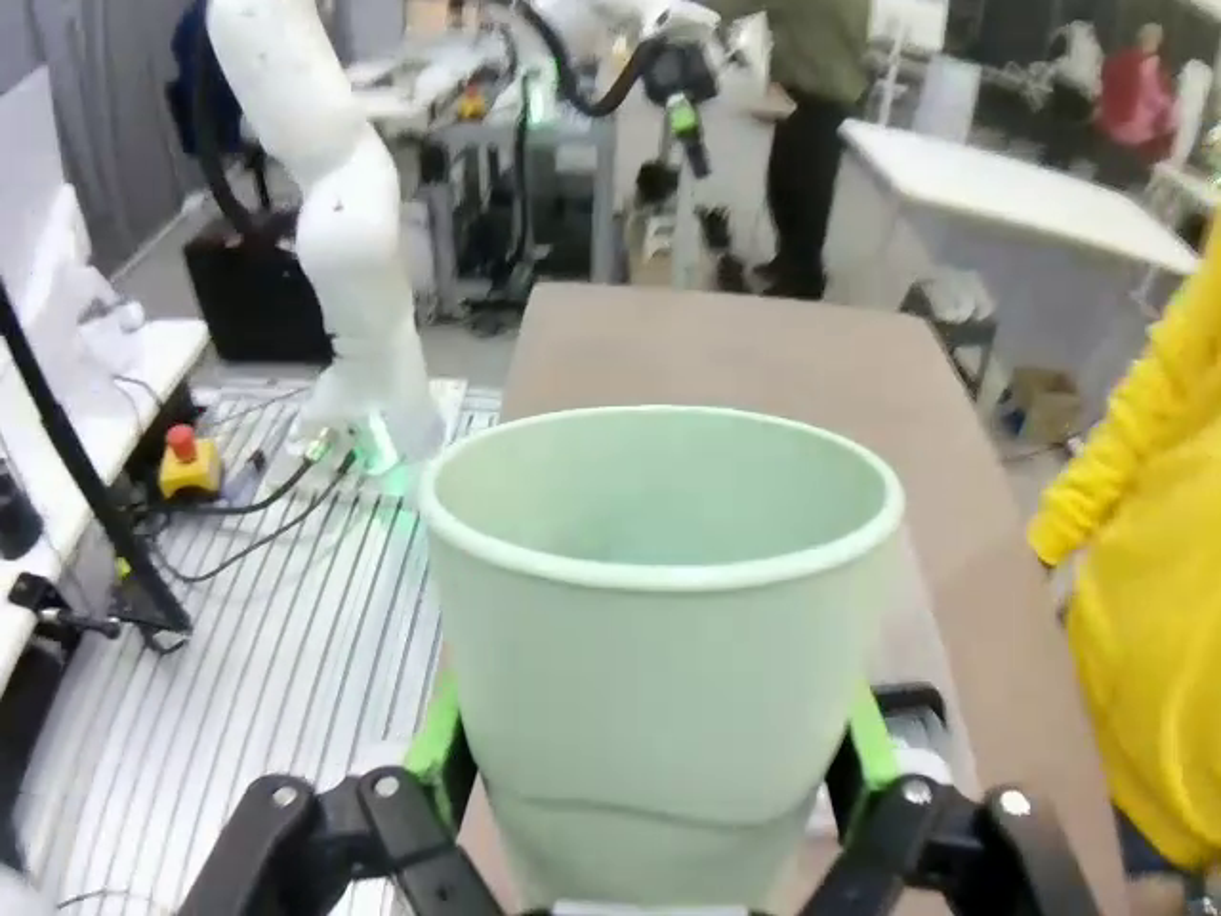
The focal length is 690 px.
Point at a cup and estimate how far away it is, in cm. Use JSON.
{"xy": [659, 632], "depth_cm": 7.4}
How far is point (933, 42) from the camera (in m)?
3.780
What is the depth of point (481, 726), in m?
0.096
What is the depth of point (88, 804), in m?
0.517
